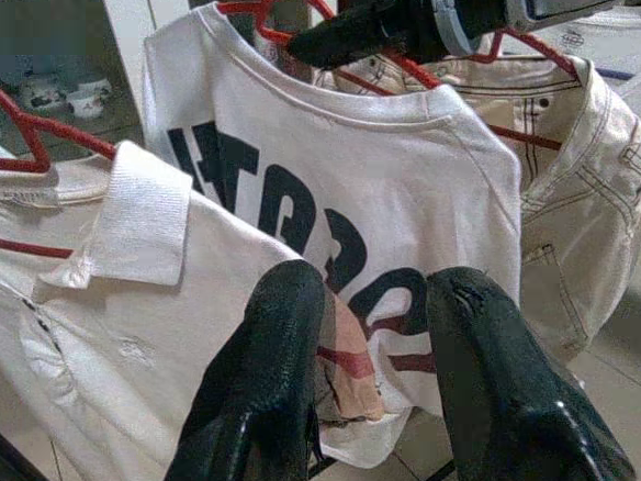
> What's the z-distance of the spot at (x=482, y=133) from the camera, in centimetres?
around 24.9 cm
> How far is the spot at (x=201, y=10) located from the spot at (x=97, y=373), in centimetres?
around 27.4 cm
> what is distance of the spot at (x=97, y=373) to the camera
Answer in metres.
around 0.334 m
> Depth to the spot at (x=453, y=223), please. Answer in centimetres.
around 27.1 cm
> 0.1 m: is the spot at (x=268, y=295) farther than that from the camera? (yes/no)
no
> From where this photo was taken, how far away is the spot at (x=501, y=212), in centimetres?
around 25.6 cm
